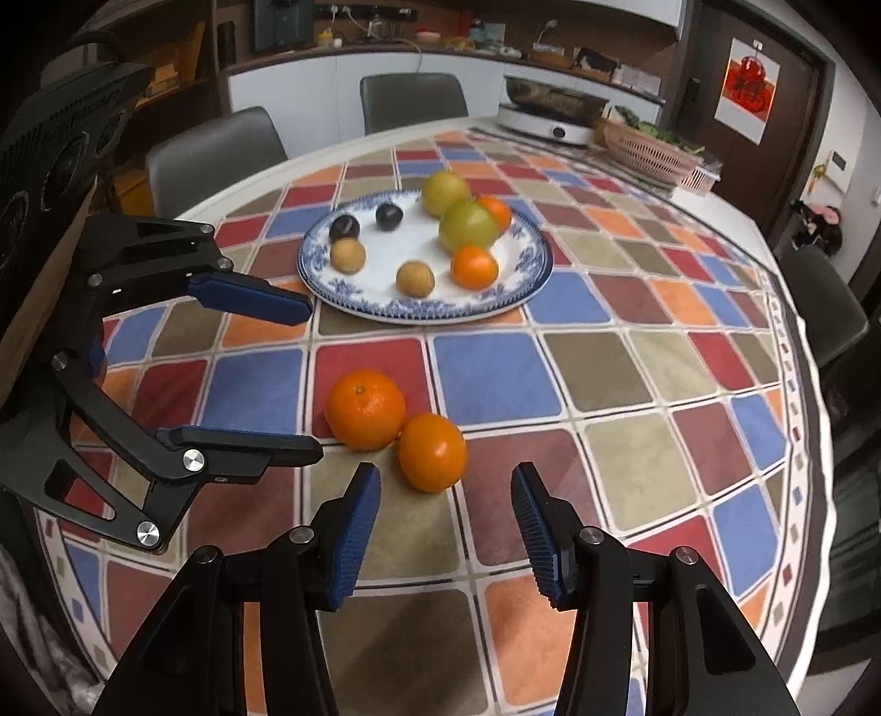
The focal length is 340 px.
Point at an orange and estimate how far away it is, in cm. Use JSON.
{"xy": [365, 411], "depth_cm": 14.7}
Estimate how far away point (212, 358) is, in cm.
19.7
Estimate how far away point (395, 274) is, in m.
0.23
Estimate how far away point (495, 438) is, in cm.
17.8
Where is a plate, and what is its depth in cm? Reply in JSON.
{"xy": [368, 294], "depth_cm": 22.7}
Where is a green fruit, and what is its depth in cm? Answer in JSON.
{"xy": [445, 190], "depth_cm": 28.1}
